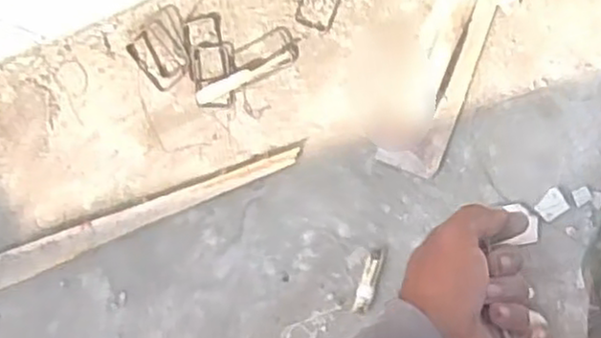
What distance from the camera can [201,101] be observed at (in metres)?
1.48

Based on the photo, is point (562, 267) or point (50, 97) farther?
point (50, 97)

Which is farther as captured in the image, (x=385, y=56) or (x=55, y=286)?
(x=55, y=286)

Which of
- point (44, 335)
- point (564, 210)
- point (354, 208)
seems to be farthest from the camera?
point (44, 335)

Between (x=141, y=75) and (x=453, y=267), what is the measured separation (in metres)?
1.16

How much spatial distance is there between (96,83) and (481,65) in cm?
77.2

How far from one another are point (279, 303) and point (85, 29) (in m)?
0.68

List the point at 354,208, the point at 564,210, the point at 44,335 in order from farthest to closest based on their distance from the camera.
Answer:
the point at 44,335 > the point at 354,208 > the point at 564,210

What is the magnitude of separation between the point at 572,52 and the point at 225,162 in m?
0.69

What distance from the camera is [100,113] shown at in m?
1.55

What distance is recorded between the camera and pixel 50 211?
1566 mm

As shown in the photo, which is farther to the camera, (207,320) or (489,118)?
(207,320)

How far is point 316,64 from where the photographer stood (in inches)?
55.96

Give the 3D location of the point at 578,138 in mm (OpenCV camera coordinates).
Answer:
(508, -58, 1284)

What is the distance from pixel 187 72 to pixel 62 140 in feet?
1.00

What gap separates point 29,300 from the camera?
1564 mm

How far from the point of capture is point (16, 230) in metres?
1.57

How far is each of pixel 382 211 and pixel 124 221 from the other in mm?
515

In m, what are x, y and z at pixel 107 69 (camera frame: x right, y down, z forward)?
(-0.380, -0.197, 1.540)

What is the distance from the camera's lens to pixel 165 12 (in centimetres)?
151.1

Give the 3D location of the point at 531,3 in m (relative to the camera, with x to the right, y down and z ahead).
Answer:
(0.420, -0.302, 1.300)

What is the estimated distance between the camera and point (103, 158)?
1.54 metres

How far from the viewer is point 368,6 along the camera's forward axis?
55.24 inches
